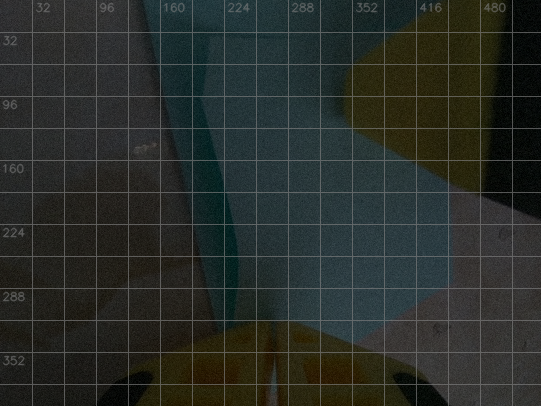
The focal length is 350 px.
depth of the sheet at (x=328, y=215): 9.9 cm
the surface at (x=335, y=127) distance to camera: 9.6 cm
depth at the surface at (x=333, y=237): 10.1 cm
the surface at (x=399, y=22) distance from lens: 10.4 cm
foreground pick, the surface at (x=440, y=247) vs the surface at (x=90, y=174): the surface at (x=90, y=174)
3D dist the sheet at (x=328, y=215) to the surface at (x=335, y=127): 2.4 cm
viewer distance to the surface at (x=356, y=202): 10.4 cm
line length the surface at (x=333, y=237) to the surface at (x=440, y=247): 5.3 cm
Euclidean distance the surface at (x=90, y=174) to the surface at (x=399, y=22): 9.4 cm
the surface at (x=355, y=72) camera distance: 8.5 cm
